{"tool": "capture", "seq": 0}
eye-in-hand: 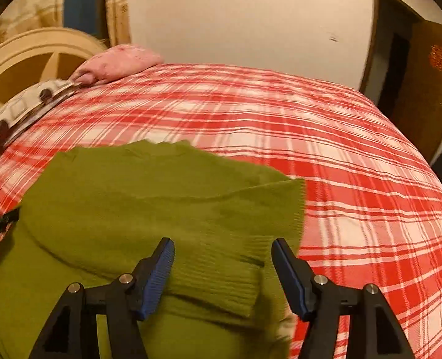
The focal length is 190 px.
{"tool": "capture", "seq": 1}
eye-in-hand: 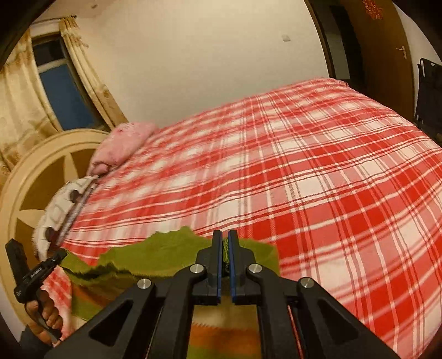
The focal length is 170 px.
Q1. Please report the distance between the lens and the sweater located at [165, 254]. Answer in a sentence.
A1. The sweater located at [165, 254] lies at roughly 0.293 m from the camera.

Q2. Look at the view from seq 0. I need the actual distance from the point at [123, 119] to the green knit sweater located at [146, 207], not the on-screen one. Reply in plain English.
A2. Straight-line distance, the point at [123, 119] to the green knit sweater located at [146, 207]: 0.271 m.

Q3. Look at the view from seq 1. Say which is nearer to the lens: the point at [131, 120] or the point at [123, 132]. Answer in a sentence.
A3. Between the point at [131, 120] and the point at [123, 132], the one that comes first in depth is the point at [123, 132].

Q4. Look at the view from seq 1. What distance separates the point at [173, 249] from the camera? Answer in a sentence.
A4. The camera sees the point at [173, 249] at a depth of 0.295 m.

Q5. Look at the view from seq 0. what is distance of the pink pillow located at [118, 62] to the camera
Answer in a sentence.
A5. From the lens, the pink pillow located at [118, 62] is about 0.741 m away.

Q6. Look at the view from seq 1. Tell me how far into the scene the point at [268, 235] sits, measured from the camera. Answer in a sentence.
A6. The point at [268, 235] sits 0.253 m from the camera.

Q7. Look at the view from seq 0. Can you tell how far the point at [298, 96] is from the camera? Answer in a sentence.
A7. The distance from the camera to the point at [298, 96] is 0.558 m.

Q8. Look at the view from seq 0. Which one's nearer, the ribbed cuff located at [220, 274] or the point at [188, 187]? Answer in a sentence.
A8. Measured from the camera, the closer of the ribbed cuff located at [220, 274] and the point at [188, 187] is the ribbed cuff located at [220, 274].

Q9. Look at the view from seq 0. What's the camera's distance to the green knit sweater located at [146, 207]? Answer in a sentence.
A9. Measured from the camera, the green knit sweater located at [146, 207] is 0.193 m away.

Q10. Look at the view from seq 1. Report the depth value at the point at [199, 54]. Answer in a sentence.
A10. The depth of the point at [199, 54] is 1.221 m.

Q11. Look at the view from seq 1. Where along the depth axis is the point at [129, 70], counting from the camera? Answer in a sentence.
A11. From the lens, the point at [129, 70] is about 1.194 m away.

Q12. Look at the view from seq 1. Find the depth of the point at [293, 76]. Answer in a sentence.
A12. The scene depth at the point at [293, 76] is 1.361 m.

